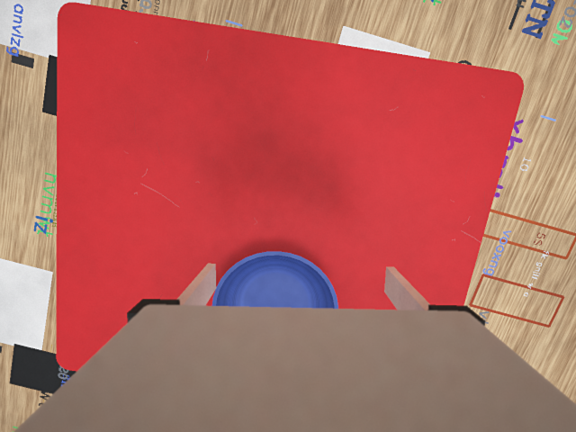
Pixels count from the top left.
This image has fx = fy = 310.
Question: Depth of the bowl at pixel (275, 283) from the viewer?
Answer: 0.245 m

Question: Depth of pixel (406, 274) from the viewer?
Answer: 0.247 m

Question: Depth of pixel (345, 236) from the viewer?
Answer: 0.241 m

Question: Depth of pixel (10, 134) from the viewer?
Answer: 0.229 m

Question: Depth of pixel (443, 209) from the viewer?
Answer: 0.237 m

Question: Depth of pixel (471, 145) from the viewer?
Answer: 0.228 m

